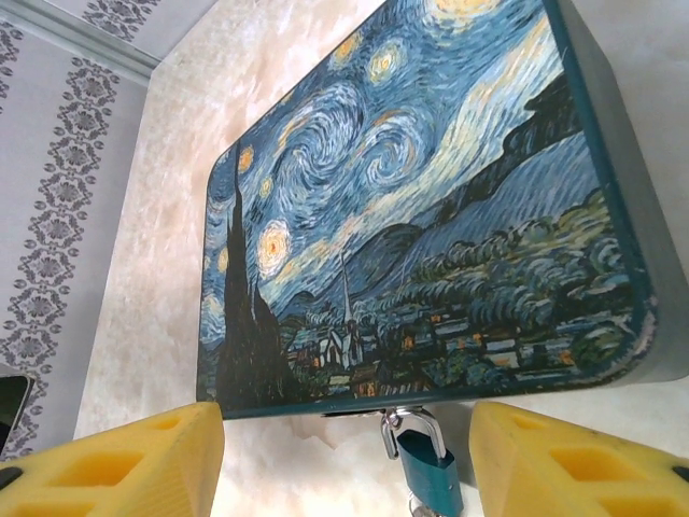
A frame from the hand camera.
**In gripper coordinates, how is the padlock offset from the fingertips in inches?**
Right 1.2 inches; down 2.4 inches; forward 1.3 inches.

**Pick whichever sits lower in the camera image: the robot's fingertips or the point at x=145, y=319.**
The robot's fingertips.

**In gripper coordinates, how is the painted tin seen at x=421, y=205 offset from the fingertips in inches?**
Right 0.8 inches; up 1.5 inches; forward 1.5 inches.

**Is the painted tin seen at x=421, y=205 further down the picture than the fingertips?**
No.

